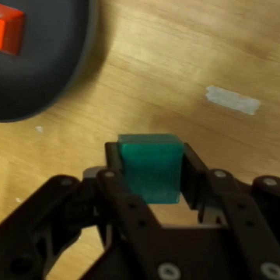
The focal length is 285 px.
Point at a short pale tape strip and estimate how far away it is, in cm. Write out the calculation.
Pixel: (233, 101)
Edges: (206, 92), (258, 108)
Size in the image = √((258 − 206)² + (108 − 92)²) = 54 px
Real size ≈ 4.1 cm
Depth = focal length × real size / size in the image = 285 × 4.1 / 54 = 21.6 cm
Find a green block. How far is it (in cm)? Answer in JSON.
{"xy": [153, 171], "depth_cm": 15.2}
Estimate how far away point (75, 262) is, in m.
0.337
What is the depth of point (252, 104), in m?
0.225
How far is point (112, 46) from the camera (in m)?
0.248
